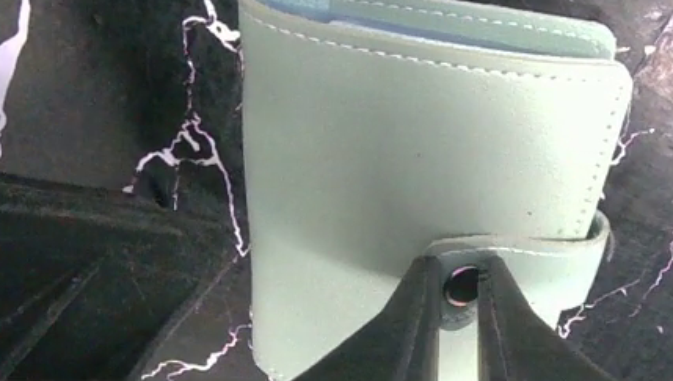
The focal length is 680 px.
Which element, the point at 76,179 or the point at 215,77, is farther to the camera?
the point at 76,179

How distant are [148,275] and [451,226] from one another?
0.061m

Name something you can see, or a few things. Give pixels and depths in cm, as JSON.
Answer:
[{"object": "card holder", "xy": [413, 145], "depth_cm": 13.1}]

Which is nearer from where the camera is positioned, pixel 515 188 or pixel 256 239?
pixel 515 188

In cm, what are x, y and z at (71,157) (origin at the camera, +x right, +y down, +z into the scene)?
(-6.4, -0.8, 18.4)

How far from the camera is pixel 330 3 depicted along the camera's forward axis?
0.448 feet

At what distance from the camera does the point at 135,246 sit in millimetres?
141

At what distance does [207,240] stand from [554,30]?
0.290 ft

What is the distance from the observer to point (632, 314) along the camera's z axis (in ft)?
0.548

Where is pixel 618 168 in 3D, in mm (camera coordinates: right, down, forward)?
(64, -5, 145)

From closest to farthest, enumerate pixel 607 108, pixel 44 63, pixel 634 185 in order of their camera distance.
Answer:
pixel 607 108, pixel 634 185, pixel 44 63

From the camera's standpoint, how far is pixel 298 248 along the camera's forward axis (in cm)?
15.8

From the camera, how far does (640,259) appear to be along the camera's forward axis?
0.515 feet

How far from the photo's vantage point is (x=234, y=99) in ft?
0.531

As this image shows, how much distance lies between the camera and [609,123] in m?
0.125

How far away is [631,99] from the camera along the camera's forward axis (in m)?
0.136

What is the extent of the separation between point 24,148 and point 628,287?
0.510 ft
